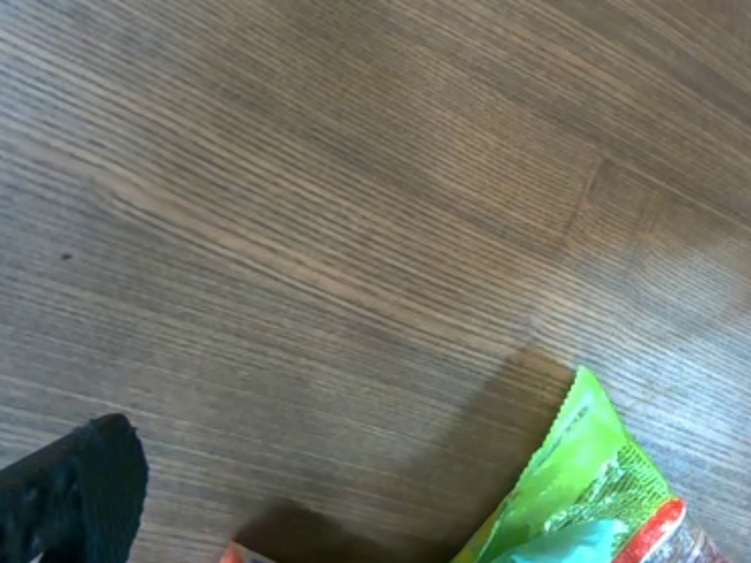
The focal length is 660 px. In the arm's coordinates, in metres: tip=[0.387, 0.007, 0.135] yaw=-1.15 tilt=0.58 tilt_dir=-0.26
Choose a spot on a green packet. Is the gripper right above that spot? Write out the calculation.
Green packet: pixel (590, 480)
Going straight down, the gripper lands at: (308, 304)
Error right in the picture: about 0.109 m
Error up in the picture: about -0.074 m
Picture right, in the arm's axes = (cos(yaw), sin(yaw)) = (cos(-1.15), sin(-1.15)) = (0.408, -0.913)
Picture up, in the arm's axes = (-sin(yaw), cos(yaw)) = (0.913, 0.408)
Move = error right * picture right + error up * picture up = 0.109 * (0.408, -0.913) + (-0.074) * (0.913, 0.408) = (-0.023, -0.130) m
Target = tip + move = (0.387, 0.007) + (-0.023, -0.130) = (0.364, -0.123) m
Length of the move = sqrt((-0.023)^2 + (-0.130)^2) = 0.132 m
Lined up (within 0.02 m)? 0.132 >= 0.02, so no
